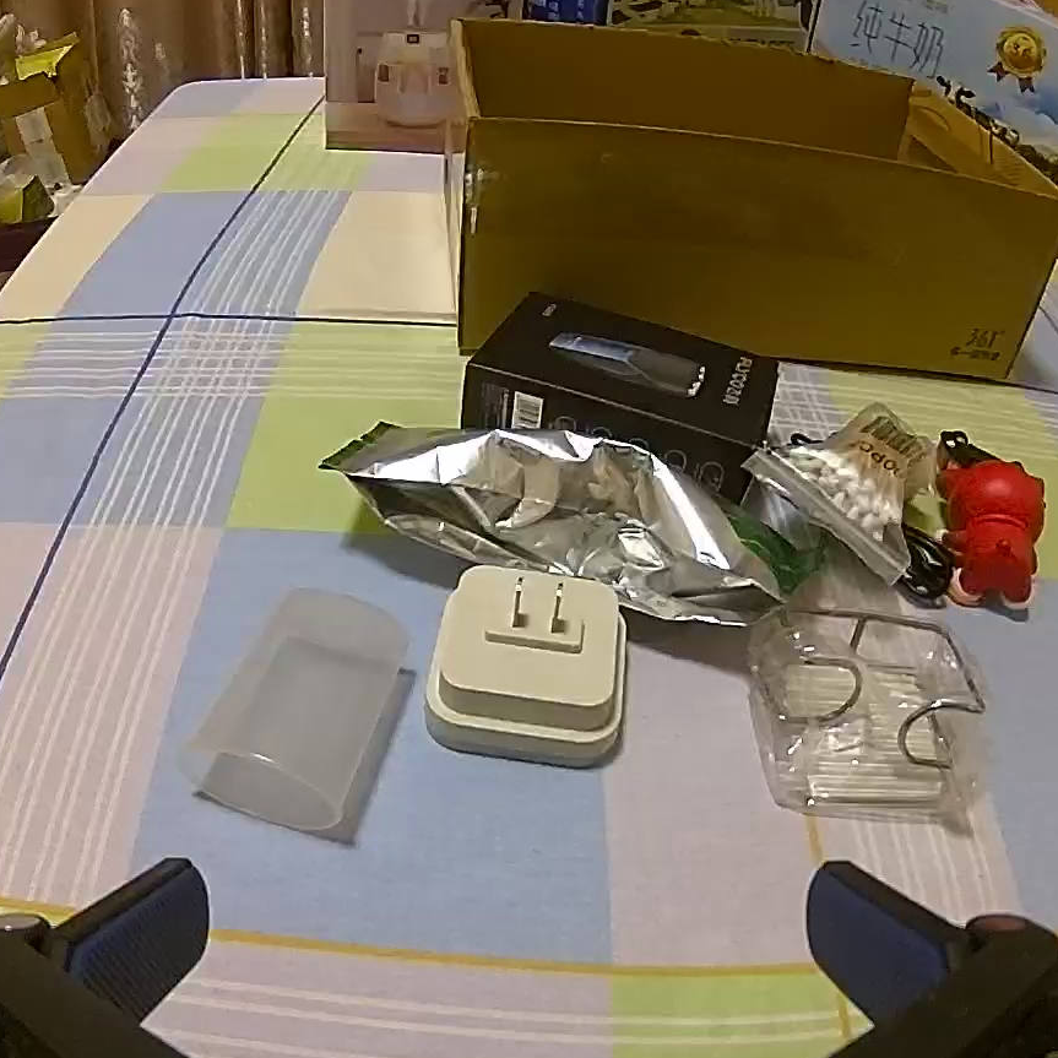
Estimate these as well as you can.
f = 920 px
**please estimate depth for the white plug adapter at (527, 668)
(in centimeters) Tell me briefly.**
From the lens, the white plug adapter at (527, 668) is about 28.9cm away.

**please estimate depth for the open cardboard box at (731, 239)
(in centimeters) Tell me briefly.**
From the lens, the open cardboard box at (731, 239) is about 40.8cm away.

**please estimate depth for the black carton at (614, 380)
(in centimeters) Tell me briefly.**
From the lens, the black carton at (614, 380) is about 37.1cm away.

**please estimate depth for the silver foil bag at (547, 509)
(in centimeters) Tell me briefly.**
From the lens, the silver foil bag at (547, 509) is about 33.6cm away.

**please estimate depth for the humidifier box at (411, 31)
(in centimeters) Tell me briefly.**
From the lens, the humidifier box at (411, 31) is about 54.4cm away.

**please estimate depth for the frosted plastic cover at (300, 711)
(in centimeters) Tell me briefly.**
From the lens, the frosted plastic cover at (300, 711) is about 27.7cm away.

